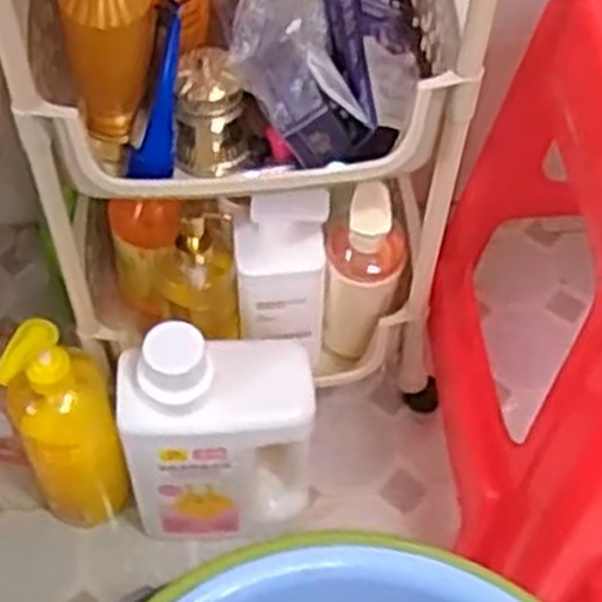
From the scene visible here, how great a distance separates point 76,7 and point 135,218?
297 millimetres

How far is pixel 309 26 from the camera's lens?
32.13 inches

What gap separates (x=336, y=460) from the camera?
97.8 centimetres

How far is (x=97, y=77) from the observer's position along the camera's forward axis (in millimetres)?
672

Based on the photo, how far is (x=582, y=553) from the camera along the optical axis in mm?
728

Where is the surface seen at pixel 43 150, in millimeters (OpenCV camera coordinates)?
(-176, -102, 660)

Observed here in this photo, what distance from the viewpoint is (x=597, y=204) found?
0.609m

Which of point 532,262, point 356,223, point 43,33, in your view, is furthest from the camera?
point 532,262

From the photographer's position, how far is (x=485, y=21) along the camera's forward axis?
23.85 inches

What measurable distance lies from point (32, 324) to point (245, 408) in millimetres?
171

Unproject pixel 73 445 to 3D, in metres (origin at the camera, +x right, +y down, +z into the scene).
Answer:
(-0.185, 0.118, 0.805)

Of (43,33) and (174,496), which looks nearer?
(43,33)

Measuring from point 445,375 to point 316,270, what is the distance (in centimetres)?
13.9

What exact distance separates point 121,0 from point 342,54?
192mm

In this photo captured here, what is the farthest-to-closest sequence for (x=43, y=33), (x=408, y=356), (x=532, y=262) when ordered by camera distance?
(x=532, y=262) → (x=408, y=356) → (x=43, y=33)

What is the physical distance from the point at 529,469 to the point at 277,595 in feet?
0.757

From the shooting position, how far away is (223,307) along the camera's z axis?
0.911 m

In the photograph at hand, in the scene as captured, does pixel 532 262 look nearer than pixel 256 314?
No

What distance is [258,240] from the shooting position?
2.784 feet

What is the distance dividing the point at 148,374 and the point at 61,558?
0.283 m

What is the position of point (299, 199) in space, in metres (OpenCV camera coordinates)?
(-0.001, -0.086, 0.832)

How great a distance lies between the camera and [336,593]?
0.608 metres

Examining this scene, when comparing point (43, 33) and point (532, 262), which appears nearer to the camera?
point (43, 33)
